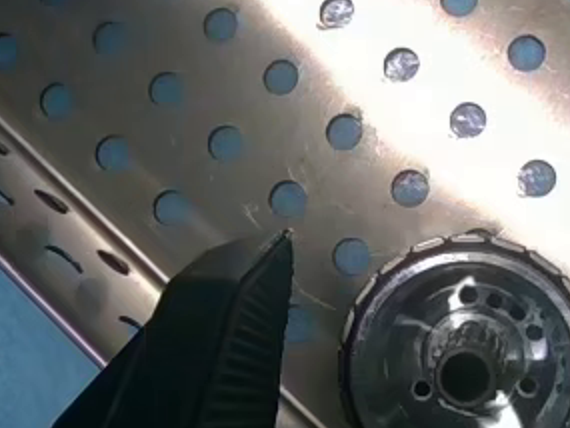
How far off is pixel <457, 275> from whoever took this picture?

approx. 134 millimetres

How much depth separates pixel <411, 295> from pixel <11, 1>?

approx. 28 millimetres

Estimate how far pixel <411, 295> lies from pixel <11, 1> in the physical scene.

approx. 99 millimetres

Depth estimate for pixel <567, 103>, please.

approx. 139 millimetres

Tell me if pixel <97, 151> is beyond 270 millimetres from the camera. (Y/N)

N

